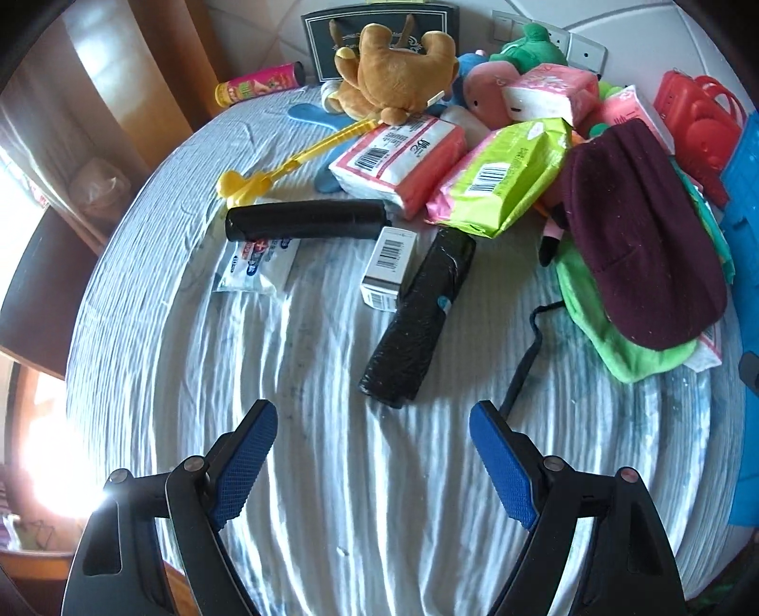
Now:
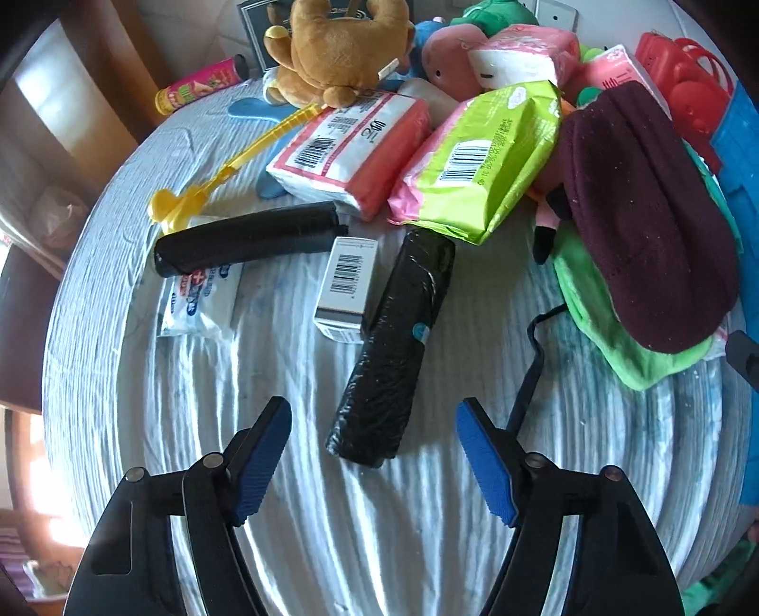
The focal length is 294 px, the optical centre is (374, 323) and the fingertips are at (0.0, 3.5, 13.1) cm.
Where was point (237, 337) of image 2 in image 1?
[290, 297]
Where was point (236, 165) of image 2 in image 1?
[301, 160]
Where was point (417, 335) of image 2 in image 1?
[441, 304]
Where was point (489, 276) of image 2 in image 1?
[502, 272]
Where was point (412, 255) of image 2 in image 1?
[442, 246]
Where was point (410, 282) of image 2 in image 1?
[438, 265]
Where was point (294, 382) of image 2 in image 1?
[335, 337]
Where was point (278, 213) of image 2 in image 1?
[336, 203]
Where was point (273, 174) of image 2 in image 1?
[333, 172]
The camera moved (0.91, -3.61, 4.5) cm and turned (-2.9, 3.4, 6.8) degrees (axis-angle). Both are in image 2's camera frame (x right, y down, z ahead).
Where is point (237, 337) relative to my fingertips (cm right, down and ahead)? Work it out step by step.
Same point in image 1: (290, 297)
Lens distortion: small
Without the rotation = (290, 297) rotated by (2.9, -3.4, -6.8) degrees = (267, 293)
Parallax in y = 293 − 337 = -44 px
Pixels from centre = 293 − 323 = -30 px
Depth = (focal length × move down − pixels from centre × move ahead) ÷ parallax = (294 × (-3.61) − (-30) × 4.5) ÷ (-44) = (-1061.34 − (-135)) ÷ (-44) = -926.34 ÷ (-44) = 21.1 cm
Right of the camera ≈ -10.7 cm
Down from the camera ≈ 1.0 cm
Offset = (right, down, depth) − fingertips = (-10.7, 1.0, 21.1) − (0.0, 3.5, 13.1) = (-10.7, -2.5, 8.0) cm
If I closed now, would that point be between the fingertips? no
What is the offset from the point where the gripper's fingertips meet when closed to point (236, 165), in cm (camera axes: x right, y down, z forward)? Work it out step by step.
Same point in image 1: (301, 160)
Lens distortion: too large to triangulate
Depth by eye ≈ 21.6 cm
Right of the camera ≈ -12.5 cm
Down from the camera ≈ -14.3 cm
Offset = (right, down, depth) − fingertips = (-12.5, -14.3, 21.6) − (0.0, 3.5, 13.1) = (-12.5, -17.8, 8.5) cm
If I closed now, would that point be between the fingertips? no
